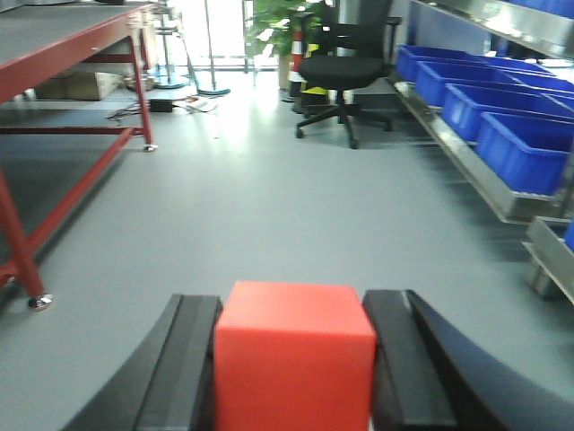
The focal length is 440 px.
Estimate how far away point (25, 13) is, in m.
2.27
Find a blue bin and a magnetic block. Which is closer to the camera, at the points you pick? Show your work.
Blue bin: at (525, 148), depth ≈ 141.6 cm
Magnetic block: at (293, 352), depth ≈ 9.0 cm
Depths: 9.0 < 141.6
Closer to the camera: magnetic block
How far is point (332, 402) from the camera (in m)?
0.09
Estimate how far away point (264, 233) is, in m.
1.90
